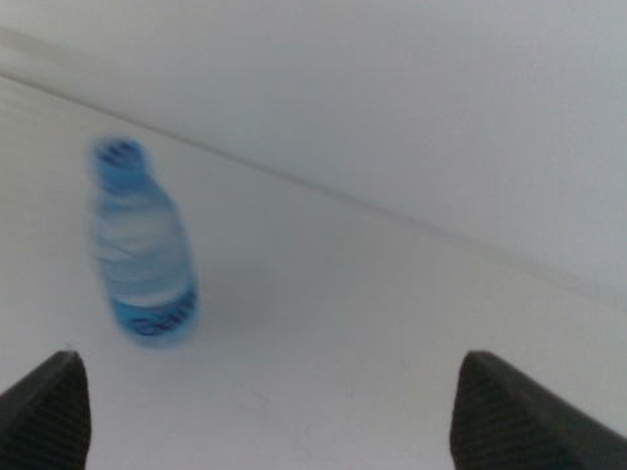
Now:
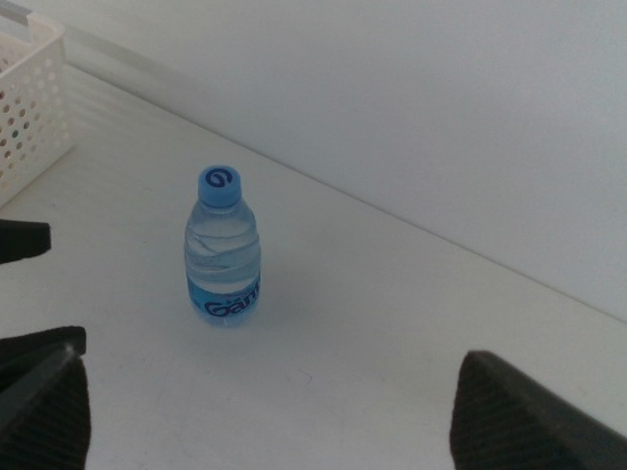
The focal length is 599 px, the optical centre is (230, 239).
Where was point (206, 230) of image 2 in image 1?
[119, 228]
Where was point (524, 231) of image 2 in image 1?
[497, 203]
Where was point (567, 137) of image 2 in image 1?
[542, 83]
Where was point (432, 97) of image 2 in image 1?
[380, 52]
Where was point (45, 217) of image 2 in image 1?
out of view
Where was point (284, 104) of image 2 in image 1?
[211, 80]
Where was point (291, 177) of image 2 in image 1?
[227, 167]
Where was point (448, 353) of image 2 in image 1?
[426, 354]
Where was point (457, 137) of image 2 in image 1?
[413, 98]
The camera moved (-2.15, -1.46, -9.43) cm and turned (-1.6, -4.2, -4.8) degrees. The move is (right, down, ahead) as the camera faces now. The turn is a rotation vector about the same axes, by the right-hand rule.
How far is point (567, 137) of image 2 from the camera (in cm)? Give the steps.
In image 1: (542, 83)
Lens distortion: small
Without the rotation = (542, 83) rotated by (1.6, 4.2, 4.8) degrees = (616, 88)
Shift in x = 616 - 567 = 49 px
Pixels from centre = 616 - 230 = 386 px
Depth = (focal length * move right - pixels from centre * move ahead) / shift = (599 * (-2.15) - 386 * (-9.43)) / 49 = (-1287.85 - (-3639.98)) / 49 = 2352.13 / 49 = 48.0 cm
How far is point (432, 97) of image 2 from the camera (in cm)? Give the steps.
In image 1: (380, 52)
Lens distortion: small
Without the rotation = (380, 52) rotated by (1.6, 4.2, 4.8) degrees = (446, 45)
Shift in y = 45 - 97 = -52 px
Pixels from centre = 45 - 239 = -194 px
Depth = (focal length * move down - pixels from centre * move ahead) / shift = (599 * (-1.46) - (-194) * (-9.43)) / (-52) = (-874.54 - 1829.42) / (-52) = -2703.96 / (-52) = 52.0 cm
